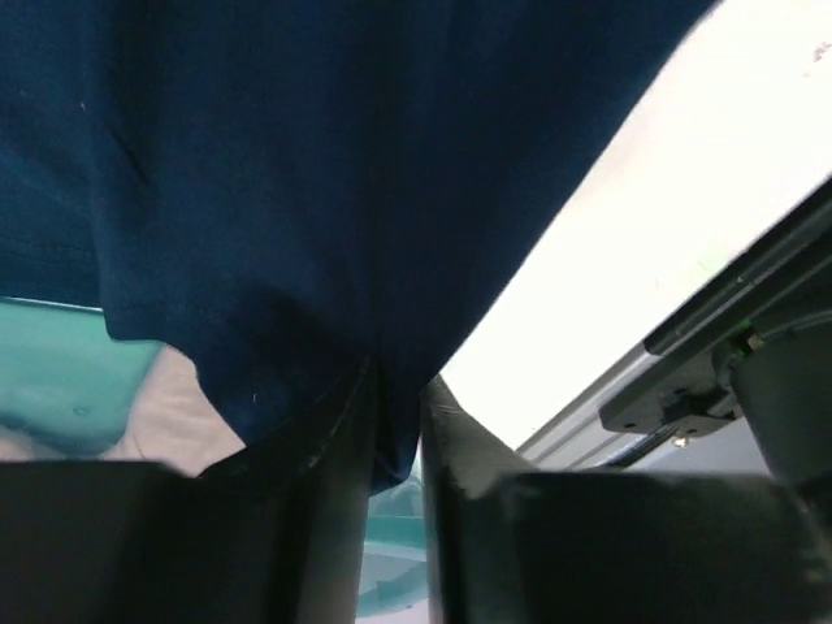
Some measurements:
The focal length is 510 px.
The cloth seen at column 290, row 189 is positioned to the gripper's left.
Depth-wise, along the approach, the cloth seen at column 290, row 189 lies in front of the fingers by 3.5cm.
